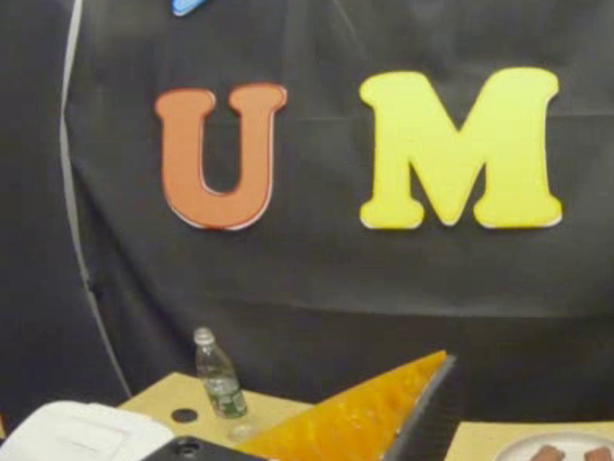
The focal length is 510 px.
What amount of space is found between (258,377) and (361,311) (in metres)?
0.313

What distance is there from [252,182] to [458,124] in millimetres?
421

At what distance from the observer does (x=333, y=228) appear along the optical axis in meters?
0.947

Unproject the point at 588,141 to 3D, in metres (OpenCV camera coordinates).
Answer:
(0.468, -0.170, 0.732)

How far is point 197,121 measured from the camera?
995 mm

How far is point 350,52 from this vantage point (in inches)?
35.63

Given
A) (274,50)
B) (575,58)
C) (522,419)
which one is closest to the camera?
(575,58)

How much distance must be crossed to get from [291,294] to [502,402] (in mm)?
459

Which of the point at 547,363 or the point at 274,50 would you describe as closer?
the point at 547,363

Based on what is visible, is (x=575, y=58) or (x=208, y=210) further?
(x=208, y=210)

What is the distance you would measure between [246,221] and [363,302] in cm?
28.7

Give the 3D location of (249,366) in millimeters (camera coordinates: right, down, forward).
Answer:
(-153, 321, 1057)

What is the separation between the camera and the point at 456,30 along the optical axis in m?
0.817

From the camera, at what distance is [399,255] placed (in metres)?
0.901

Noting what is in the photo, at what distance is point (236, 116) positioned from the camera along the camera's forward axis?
0.984 meters

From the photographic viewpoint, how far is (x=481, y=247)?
834mm

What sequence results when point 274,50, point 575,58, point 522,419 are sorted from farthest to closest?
point 274,50 > point 522,419 > point 575,58

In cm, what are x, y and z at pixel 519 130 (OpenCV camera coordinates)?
(36.1, -19.6, 78.8)

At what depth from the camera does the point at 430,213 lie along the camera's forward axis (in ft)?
2.869

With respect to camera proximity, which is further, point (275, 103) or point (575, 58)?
point (275, 103)

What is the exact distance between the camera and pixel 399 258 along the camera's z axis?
0.902 meters

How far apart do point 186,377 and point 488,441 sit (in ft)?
2.232

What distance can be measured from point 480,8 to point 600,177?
0.418m
